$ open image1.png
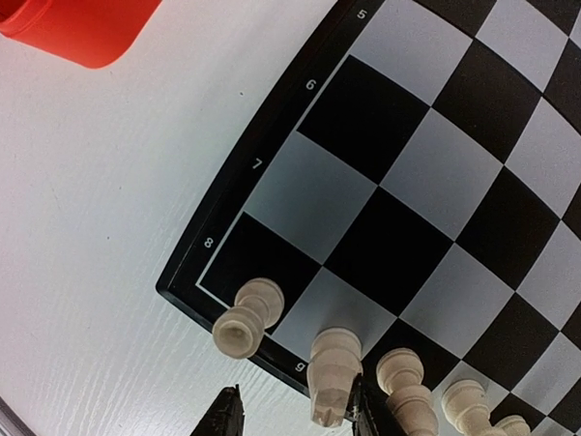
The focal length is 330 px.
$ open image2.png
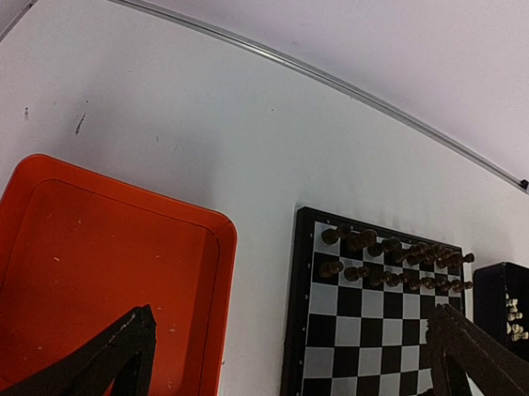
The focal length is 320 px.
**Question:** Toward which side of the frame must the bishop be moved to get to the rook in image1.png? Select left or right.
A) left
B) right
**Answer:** A

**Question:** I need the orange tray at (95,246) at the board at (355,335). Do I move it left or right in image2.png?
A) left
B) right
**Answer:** B

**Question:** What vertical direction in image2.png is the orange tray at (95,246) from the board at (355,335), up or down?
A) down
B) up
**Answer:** B

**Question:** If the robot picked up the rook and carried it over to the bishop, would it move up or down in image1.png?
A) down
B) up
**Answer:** A

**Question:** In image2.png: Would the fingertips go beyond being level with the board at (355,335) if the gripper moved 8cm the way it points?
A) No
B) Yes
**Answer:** A

